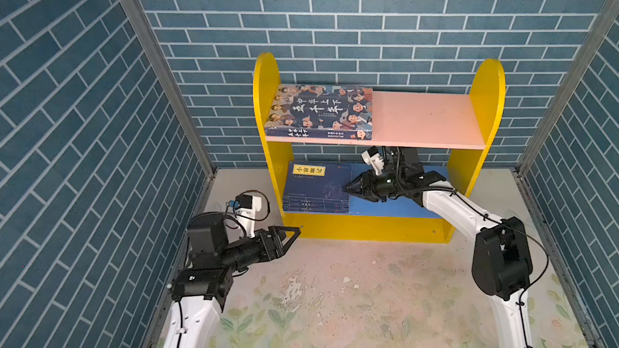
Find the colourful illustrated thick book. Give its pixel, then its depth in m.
(306, 111), 0.757 m
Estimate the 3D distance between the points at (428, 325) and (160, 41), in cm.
107.8
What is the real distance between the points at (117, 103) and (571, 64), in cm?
123.9
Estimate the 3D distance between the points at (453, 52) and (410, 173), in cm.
41.3
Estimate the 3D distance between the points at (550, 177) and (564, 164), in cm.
8.7
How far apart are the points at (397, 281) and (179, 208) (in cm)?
74.4
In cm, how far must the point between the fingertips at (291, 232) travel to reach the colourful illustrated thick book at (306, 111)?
28.1
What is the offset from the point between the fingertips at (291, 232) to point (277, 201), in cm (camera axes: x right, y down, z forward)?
-6.8, -7.0, 15.3
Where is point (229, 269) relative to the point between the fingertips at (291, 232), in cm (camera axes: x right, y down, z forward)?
-8.1, 5.1, -16.4
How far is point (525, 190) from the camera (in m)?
1.243
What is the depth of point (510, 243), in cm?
62.4
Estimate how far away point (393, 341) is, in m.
0.845
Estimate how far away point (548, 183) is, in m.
1.131
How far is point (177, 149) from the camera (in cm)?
108.1
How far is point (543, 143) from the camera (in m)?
1.160
